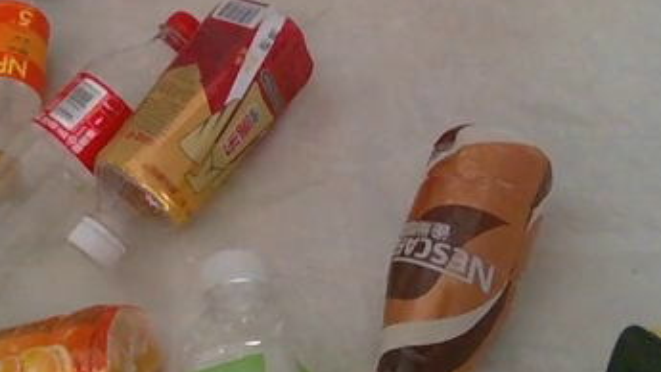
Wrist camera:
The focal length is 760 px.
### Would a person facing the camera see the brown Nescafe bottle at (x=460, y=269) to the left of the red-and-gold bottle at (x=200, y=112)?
yes

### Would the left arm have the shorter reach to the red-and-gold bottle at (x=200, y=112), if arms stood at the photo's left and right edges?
yes

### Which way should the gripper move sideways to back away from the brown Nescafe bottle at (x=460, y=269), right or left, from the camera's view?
left

